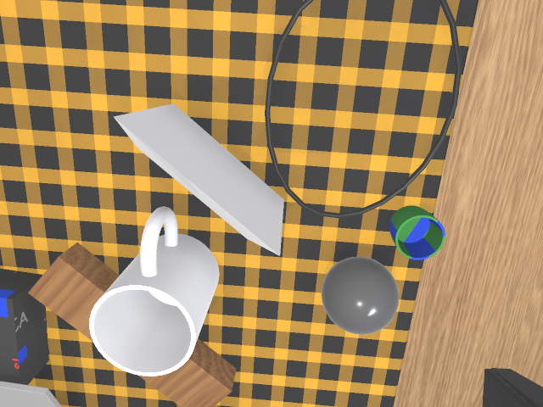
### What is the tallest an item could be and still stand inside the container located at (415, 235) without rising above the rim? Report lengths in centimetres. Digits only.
2.4

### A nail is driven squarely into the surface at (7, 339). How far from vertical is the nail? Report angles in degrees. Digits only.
0

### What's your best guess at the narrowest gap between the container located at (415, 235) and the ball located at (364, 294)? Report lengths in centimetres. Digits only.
1.5

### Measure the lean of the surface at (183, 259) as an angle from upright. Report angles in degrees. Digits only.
0

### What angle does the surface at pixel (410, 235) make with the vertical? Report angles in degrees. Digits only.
90

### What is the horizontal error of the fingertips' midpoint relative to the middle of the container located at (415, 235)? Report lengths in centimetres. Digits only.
11.2

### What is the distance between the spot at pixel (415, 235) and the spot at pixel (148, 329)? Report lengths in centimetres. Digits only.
21.7

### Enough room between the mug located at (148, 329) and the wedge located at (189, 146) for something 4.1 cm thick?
No

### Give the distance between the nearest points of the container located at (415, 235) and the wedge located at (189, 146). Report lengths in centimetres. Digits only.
8.2

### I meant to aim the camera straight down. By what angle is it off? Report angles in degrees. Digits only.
19

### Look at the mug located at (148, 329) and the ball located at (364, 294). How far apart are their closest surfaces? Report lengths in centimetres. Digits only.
8.3

